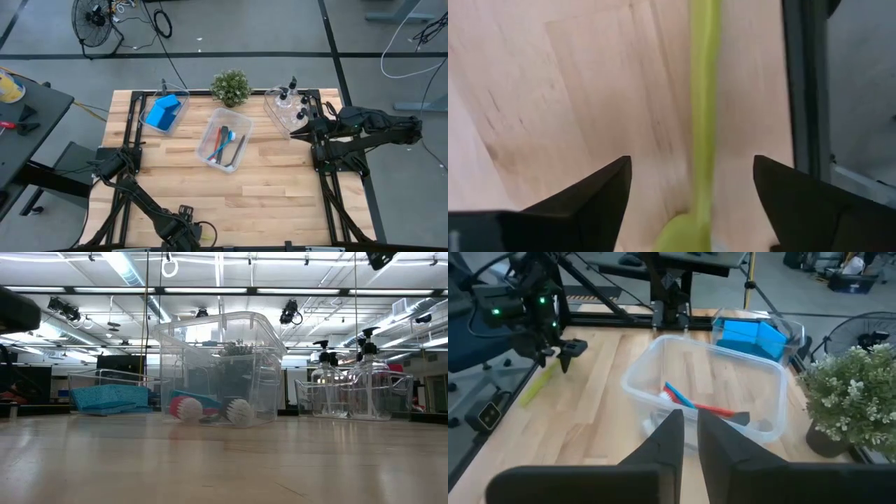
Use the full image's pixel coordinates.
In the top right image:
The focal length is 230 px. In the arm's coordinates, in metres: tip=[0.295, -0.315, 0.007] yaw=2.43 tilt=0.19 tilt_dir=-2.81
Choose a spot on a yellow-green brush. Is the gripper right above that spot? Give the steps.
Yellow-green brush: at (703, 105)
Going straight down, the gripper lands at: (694, 167)
Error right in the picture ≈ 0.003 m
Error up in the picture ≈ 0.030 m
Picture right, in the arm's axes = (cos(yaw), sin(yaw)) = (cos(2.43), sin(2.43)) = (-0.757, 0.653)
Picture up, in the arm's axes = (-sin(yaw), cos(yaw)) = (-0.653, -0.757)
Move = error right * picture right + error up * picture up = 0.003 * (-0.757, 0.653) + 0.030 * (-0.653, -0.757) = (-0.022, -0.021) m
Target = tip + move = (0.295, -0.315) + (-0.022, -0.021) = (0.273, -0.336) m
Length of the move = sqrt((-0.022)^2 + (-0.021)^2) = 0.030 m
Lined up (within 0.02 m)? 0.030 >= 0.02, so no
